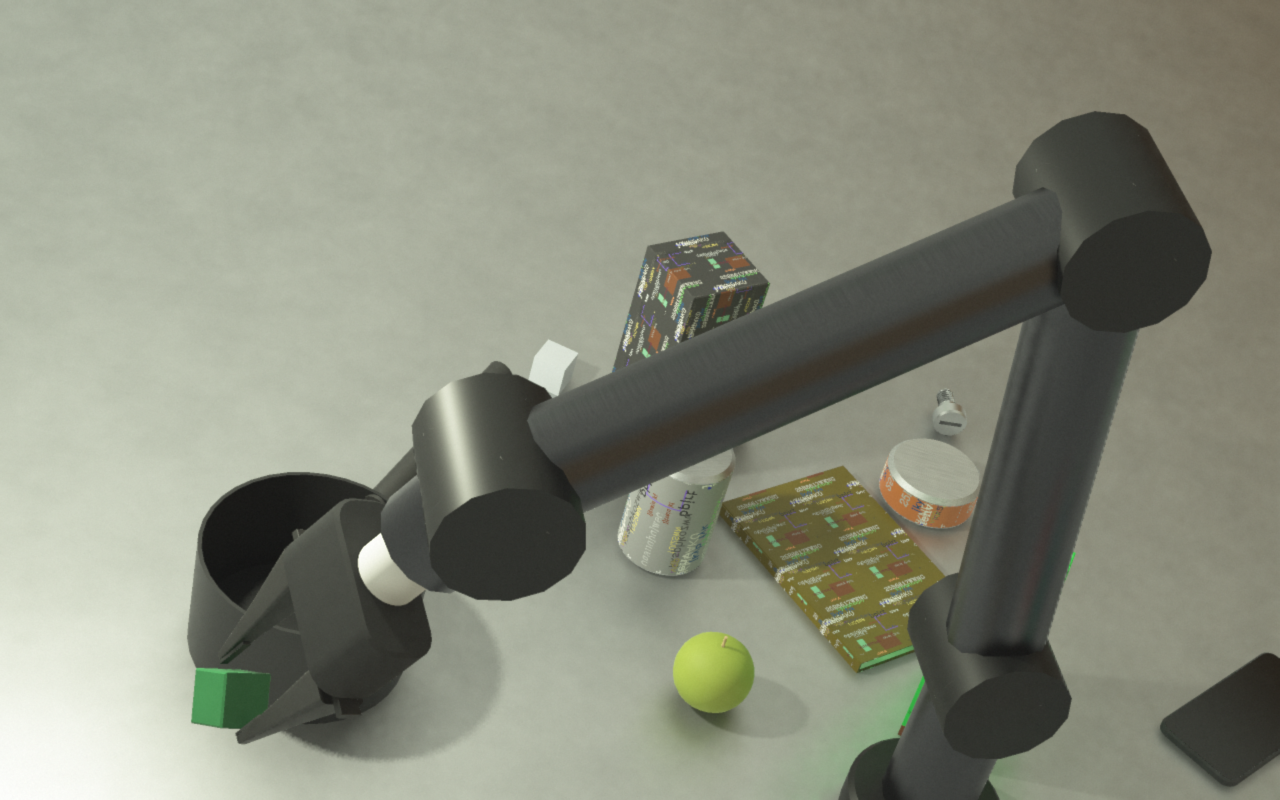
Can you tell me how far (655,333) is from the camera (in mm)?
1974

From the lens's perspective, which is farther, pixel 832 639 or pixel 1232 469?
pixel 1232 469

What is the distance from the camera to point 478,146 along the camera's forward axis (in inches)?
93.62

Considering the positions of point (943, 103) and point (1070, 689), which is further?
point (943, 103)

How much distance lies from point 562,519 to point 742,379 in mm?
132

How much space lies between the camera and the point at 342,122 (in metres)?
2.36

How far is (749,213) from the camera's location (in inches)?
94.29

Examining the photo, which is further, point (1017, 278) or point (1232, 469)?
point (1232, 469)

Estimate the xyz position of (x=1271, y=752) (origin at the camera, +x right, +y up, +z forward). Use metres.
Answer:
(0.510, -0.285, 1.964)

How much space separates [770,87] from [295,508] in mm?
934

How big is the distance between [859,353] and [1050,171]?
163 millimetres

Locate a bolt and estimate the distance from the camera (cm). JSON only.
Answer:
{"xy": [948, 414], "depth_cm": 217.8}

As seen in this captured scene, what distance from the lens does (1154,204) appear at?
1.40 metres

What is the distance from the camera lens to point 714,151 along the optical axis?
2.46 m

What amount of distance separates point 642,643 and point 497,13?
90.8 centimetres

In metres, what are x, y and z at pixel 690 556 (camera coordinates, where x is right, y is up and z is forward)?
(0.041, -0.126, 1.962)

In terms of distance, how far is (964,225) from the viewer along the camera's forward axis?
1.44 metres

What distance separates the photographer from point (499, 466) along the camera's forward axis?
137.4cm
